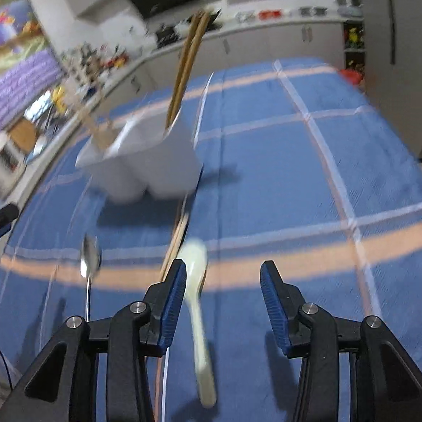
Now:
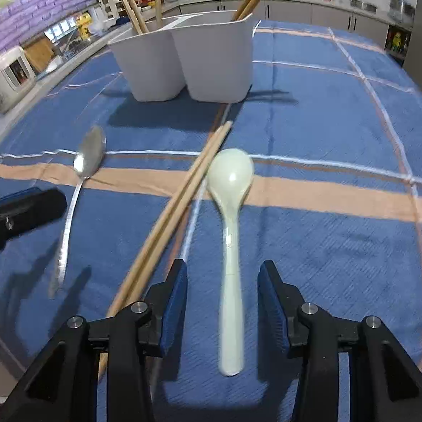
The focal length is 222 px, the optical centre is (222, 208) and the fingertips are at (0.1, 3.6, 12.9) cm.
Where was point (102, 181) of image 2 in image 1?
[104, 283]
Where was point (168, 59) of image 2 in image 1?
[126, 175]
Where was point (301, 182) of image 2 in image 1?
[245, 261]
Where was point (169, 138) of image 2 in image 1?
[145, 236]
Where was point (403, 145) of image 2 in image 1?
[345, 187]
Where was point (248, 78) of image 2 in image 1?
[194, 170]
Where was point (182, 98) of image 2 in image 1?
[149, 195]
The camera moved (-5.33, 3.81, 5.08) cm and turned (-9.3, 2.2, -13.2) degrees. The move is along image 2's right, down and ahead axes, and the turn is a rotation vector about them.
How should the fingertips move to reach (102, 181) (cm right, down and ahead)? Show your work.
In image 1: (104, 283)
Lens distortion: too large to triangulate
Depth ≈ 18.1 cm
Right of the camera ≈ -11.0 cm
Down from the camera ≈ -2.5 cm
From the fingertips = (right, down, depth) - fingertips = (-11.0, -2.5, 18.1) - (0.1, 3.6, 12.9) = (-11.1, -6.1, 5.2) cm
Between the fingers? no
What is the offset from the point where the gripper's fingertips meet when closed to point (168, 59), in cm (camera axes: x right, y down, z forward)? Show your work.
In image 1: (126, 175)
Lens distortion: too large to triangulate
Depth ≈ 18.4 cm
Right of the camera ≈ -5.6 cm
Down from the camera ≈ -15.2 cm
From the fingertips = (right, down, depth) - fingertips = (-5.6, -15.2, 18.4) - (0.1, 3.6, 12.9) = (-5.7, -18.8, 5.5) cm
Between the fingers? no
